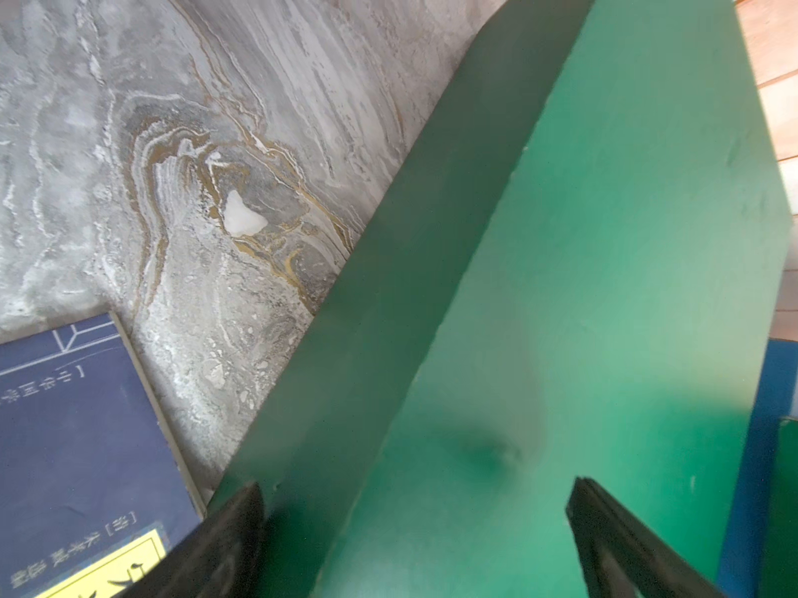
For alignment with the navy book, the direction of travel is left.
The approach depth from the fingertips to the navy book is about 2.5 centimetres.
